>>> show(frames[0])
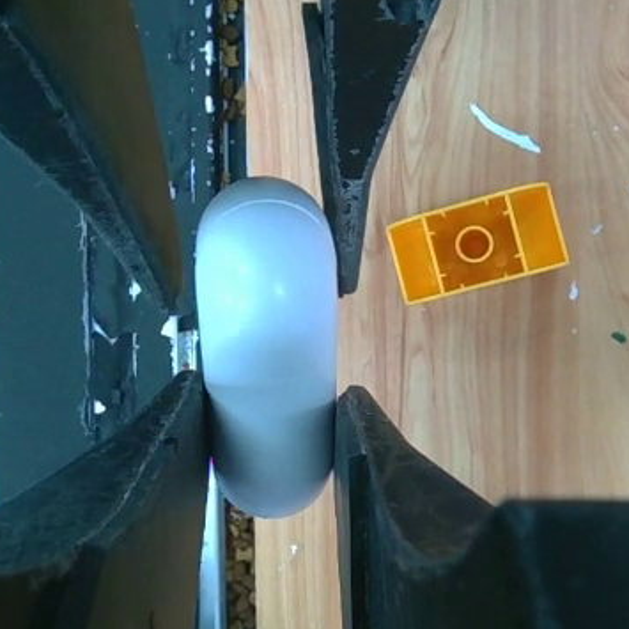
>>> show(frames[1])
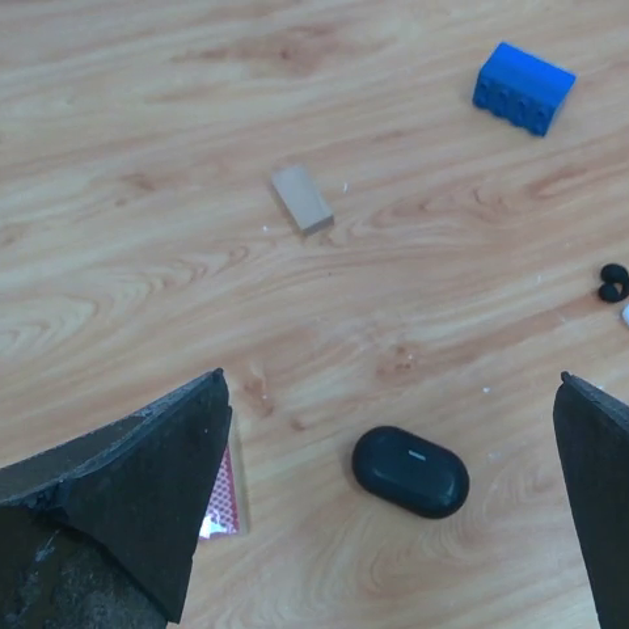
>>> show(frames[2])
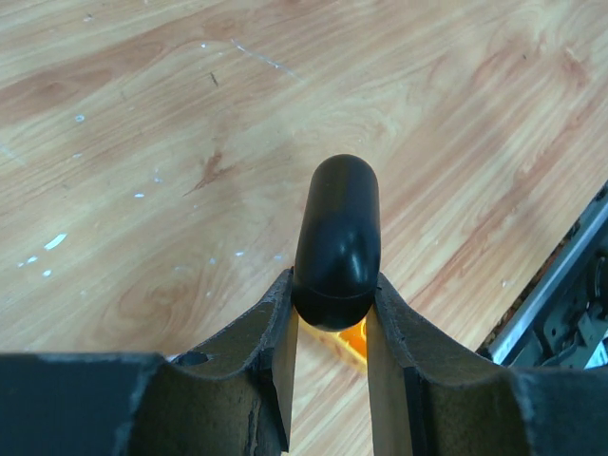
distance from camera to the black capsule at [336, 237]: 4 inches
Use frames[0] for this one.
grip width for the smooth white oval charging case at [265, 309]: 1 inch
